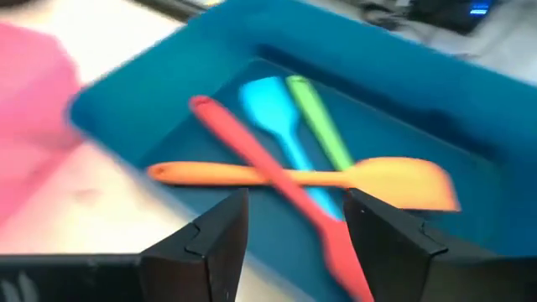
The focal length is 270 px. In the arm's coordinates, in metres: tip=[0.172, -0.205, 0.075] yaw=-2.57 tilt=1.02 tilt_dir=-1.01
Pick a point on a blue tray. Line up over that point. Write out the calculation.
Blue tray: pixel (420, 105)
Going straight down, the gripper lands at: (284, 259)
Error right in the image ~ 0.112 m
Error up in the image ~ 0.113 m
Image right, in the arm's axes = (cos(yaw), sin(yaw)) = (cos(-2.57), sin(-2.57)) = (-0.841, -0.541)
Image up, in the arm's axes = (-sin(yaw), cos(yaw)) = (0.541, -0.841)
Move = error right * image right + error up * image up = 0.112 * (-0.841, -0.541) + 0.113 * (0.541, -0.841) = (-0.033, -0.156) m
Goal = tip + move = (0.172, -0.205) + (-0.033, -0.156) = (0.139, -0.361) m
Distance to move = sqrt((-0.033)**2 + (-0.156)**2) = 0.159 m
Lined up before the move (within 0.02 m)? 0.159 >= 0.02, so no
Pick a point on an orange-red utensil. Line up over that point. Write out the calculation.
Orange-red utensil: pixel (211, 113)
Going straight down, the gripper lands at: (284, 259)
Error right in the image ~ -0.057 m
Error up in the image ~ 0.104 m
Image right, in the arm's axes = (cos(yaw), sin(yaw)) = (cos(-2.57), sin(-2.57)) = (-0.841, -0.541)
Image up, in the arm's axes = (-sin(yaw), cos(yaw)) = (0.541, -0.841)
Move = error right * image right + error up * image up = -0.057 * (-0.841, -0.541) + 0.104 * (0.541, -0.841) = (0.104, -0.057) m
Goal = tip + move = (0.172, -0.205) + (0.104, -0.057) = (0.276, -0.262) m
Distance to move = sqrt(0.104**2 + (-0.057)**2) = 0.119 m
Lined up before the move (within 0.02 m)? 0.119 >= 0.02, so no
